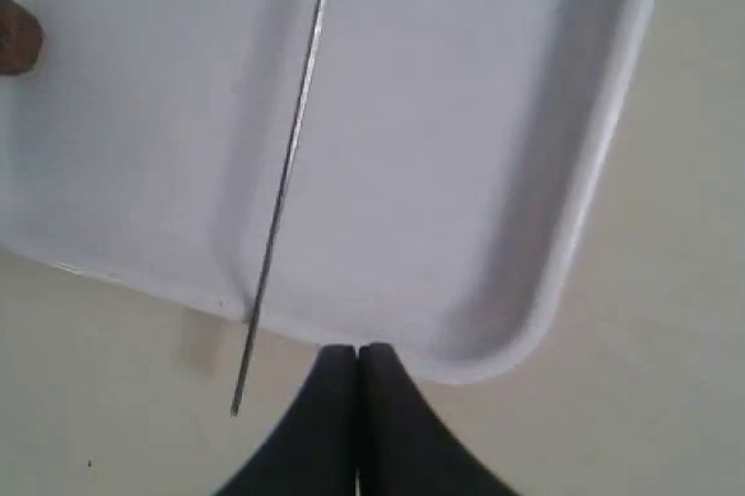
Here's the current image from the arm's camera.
On the wrist camera, does the arm need to shift up or down to be pointed dead at the white tray at column 478, row 54?
Answer:
Up
Is the tool tip left of the white tray at column 478, row 54?
Answer:
Yes
How far should the end effector advance along its axis to be level with the white tray at column 478, row 54?
Answer:
Roughly 73 mm
